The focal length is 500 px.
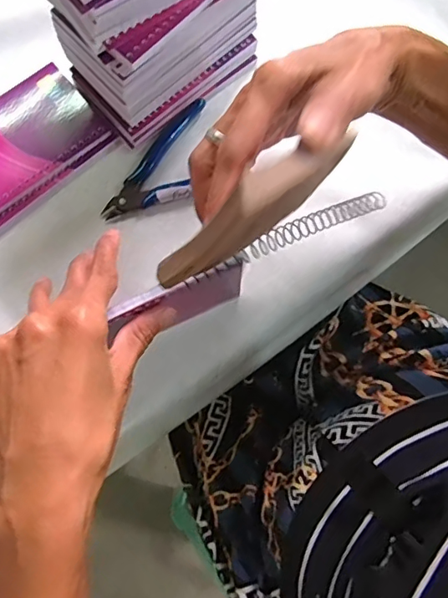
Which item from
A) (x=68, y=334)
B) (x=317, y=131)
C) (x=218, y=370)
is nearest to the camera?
(x=317, y=131)

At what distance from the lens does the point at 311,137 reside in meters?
0.205

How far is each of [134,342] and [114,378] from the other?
0.097 ft

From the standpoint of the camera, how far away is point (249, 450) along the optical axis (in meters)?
0.458

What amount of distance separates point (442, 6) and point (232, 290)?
11.99 inches

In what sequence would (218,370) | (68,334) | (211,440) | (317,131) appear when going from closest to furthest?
1. (317,131)
2. (68,334)
3. (218,370)
4. (211,440)

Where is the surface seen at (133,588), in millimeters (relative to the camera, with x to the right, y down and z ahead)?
(-197, 609, 1097)

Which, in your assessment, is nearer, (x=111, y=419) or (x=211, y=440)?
(x=111, y=419)

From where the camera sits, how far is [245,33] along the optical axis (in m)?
0.377

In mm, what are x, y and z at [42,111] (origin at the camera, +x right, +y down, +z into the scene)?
(-145, -149, 374)

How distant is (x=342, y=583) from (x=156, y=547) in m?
0.882

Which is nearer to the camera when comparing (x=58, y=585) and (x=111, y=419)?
(x=58, y=585)

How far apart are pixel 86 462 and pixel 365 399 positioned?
263mm

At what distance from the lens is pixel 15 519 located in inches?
8.39

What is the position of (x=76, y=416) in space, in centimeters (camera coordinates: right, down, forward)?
(-6.7, 5.3, 22.5)

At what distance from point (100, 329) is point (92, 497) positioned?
7.4cm

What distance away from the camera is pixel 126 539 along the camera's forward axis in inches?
43.74

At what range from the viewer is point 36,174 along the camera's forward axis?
1.189 feet

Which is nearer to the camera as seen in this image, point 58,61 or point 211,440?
point 58,61

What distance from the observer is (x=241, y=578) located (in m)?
0.422

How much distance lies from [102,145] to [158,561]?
1022 mm

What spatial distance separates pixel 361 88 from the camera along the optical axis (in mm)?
231

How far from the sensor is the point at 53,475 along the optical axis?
21.6 cm
